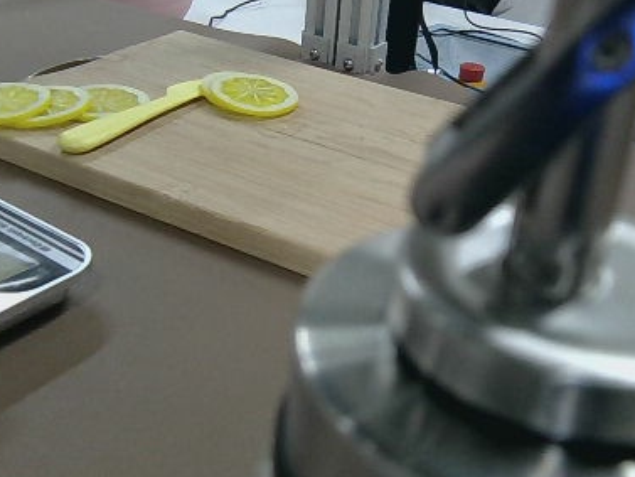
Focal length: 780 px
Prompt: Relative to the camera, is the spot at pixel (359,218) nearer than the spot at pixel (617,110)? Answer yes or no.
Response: no

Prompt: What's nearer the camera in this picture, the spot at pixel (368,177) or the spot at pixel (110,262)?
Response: the spot at pixel (110,262)

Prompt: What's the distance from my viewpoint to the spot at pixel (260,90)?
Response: 0.528 meters

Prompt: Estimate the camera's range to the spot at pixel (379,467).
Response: 0.113 meters

